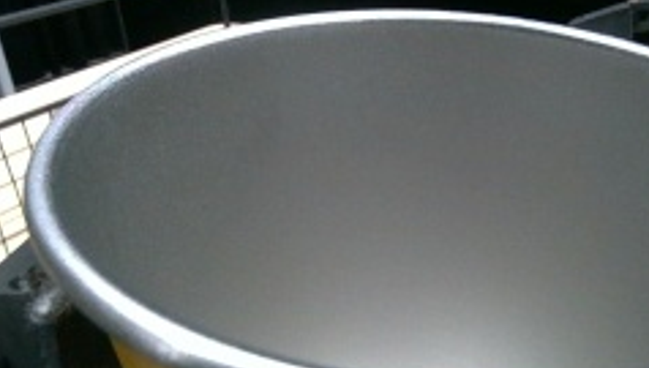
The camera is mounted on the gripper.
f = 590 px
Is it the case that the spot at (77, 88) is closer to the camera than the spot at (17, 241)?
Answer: no
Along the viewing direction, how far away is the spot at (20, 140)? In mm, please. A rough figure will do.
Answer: I'd say 433 mm.
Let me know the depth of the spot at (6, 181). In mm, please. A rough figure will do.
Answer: Somewhere near 380 mm.
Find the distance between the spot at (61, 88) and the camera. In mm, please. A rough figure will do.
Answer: Its depth is about 522 mm.
